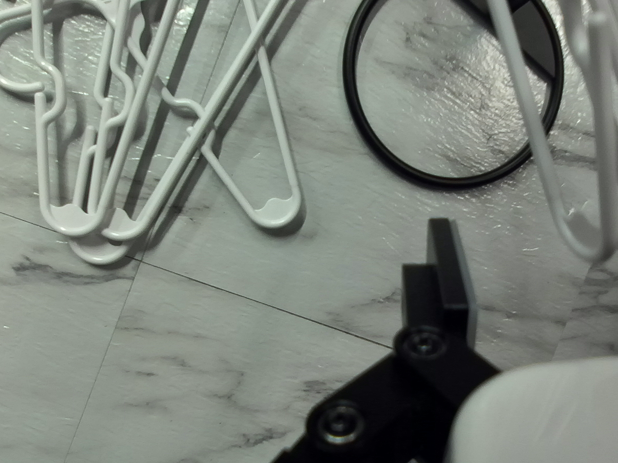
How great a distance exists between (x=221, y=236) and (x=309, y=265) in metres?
0.06

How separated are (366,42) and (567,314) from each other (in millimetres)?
257

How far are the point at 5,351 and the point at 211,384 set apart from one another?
5.16 inches

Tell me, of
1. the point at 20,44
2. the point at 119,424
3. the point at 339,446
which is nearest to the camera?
the point at 339,446

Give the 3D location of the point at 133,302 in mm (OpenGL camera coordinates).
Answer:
(-116, -48, -383)

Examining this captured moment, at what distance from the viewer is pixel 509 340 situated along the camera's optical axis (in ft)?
1.33

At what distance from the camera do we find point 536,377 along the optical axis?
7.2 centimetres

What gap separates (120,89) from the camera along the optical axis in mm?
370

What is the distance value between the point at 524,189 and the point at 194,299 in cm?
25.2

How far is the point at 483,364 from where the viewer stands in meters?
0.09

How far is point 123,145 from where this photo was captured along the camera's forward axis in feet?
1.15

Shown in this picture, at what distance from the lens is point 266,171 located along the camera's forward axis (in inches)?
14.98

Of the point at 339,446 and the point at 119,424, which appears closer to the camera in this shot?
the point at 339,446

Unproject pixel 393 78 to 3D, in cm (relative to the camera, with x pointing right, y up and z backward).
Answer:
(6.0, 10.7, -38.0)

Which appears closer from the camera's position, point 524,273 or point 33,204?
point 33,204

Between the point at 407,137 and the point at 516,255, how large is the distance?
12.3cm

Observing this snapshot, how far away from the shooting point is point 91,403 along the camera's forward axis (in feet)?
1.27

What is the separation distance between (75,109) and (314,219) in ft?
0.54

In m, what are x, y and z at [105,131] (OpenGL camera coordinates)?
(-0.123, 0.062, -0.357)

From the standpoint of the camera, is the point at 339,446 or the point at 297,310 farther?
the point at 297,310

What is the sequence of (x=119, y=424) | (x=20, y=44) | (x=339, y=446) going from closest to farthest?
(x=339, y=446), (x=20, y=44), (x=119, y=424)

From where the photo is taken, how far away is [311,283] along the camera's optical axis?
1.281 feet

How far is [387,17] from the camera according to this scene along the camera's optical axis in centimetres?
37.6
